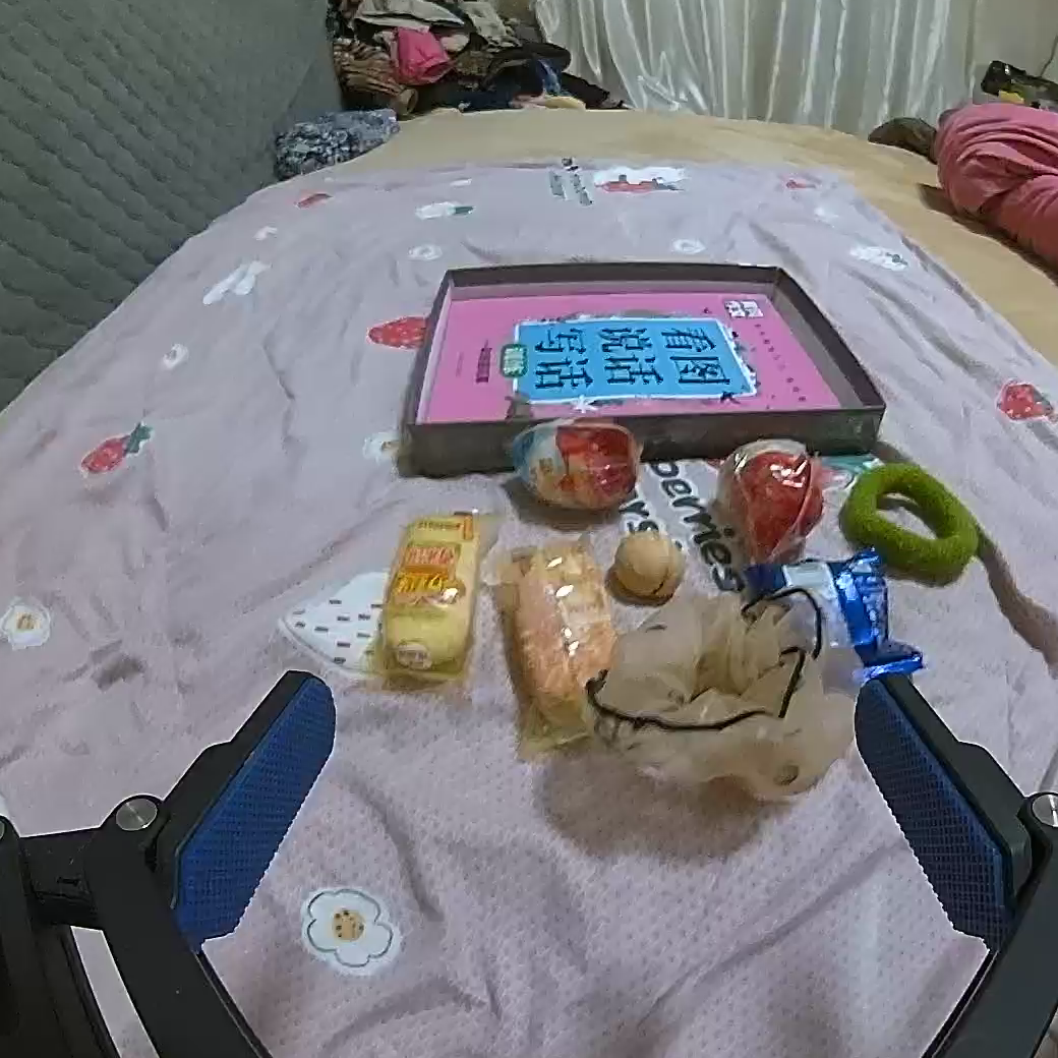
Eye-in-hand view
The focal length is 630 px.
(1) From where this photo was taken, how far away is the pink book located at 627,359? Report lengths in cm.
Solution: approximately 46 cm
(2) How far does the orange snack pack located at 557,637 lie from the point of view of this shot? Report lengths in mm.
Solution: approximately 252 mm
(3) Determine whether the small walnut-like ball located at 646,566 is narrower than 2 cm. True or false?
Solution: false
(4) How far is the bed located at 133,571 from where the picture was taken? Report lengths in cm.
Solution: approximately 28 cm
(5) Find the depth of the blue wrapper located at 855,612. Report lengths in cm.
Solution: approximately 25 cm
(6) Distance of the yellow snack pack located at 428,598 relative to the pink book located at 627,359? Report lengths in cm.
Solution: approximately 27 cm
